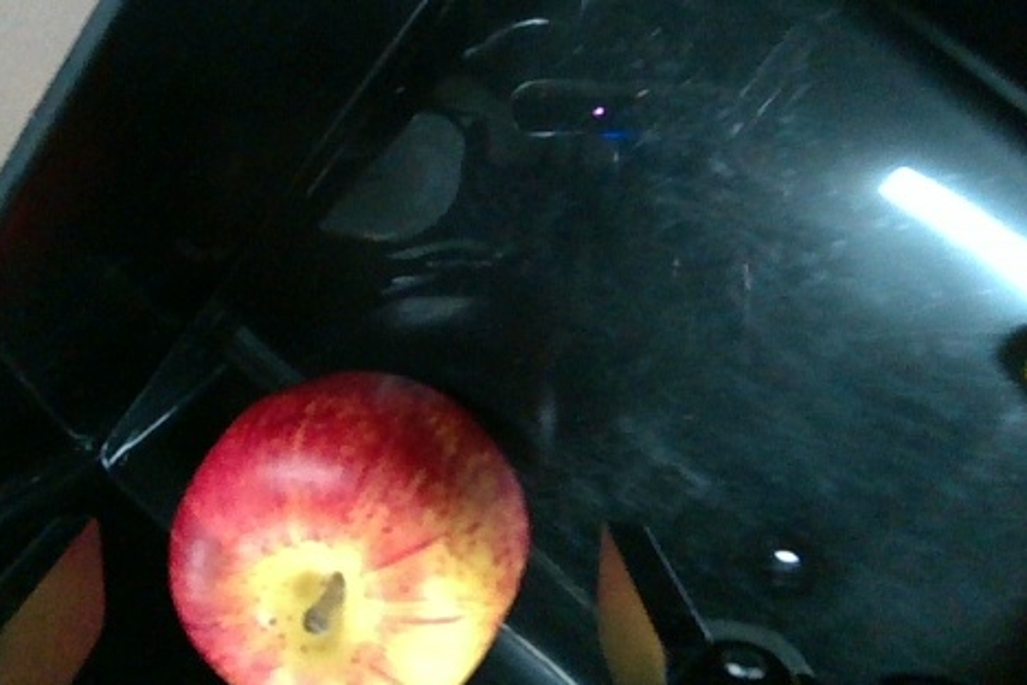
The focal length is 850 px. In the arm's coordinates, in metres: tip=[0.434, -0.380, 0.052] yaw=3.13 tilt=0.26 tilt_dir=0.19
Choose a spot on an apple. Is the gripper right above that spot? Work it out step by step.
Apple: at (350, 554)
Going straight down, the gripper lands at: (350, 577)
Error right in the image ≈ 0.003 m
Error up in the image ≈ 0.009 m
Image right, in the arm's axes = (cos(yaw), sin(yaw)) = (cos(3.13), sin(3.13)) = (-1.000, 0.012)
Image up, in the arm's axes = (-sin(yaw), cos(yaw)) = (-0.012, -1.000)
Move = error right × image right + error up × image up = 0.003 × (-1.000, 0.012) + 0.009 × (-0.012, -1.000) = (-0.003, -0.009) m
New position = tip + move = (0.434, -0.380) + (-0.003, -0.009) = (0.431, -0.389) m
Length of the move = √((-0.003)² + (-0.009)²) = 0.009 m
Lined up (within 0.02 m)? 0.009 < 0.02, so yes
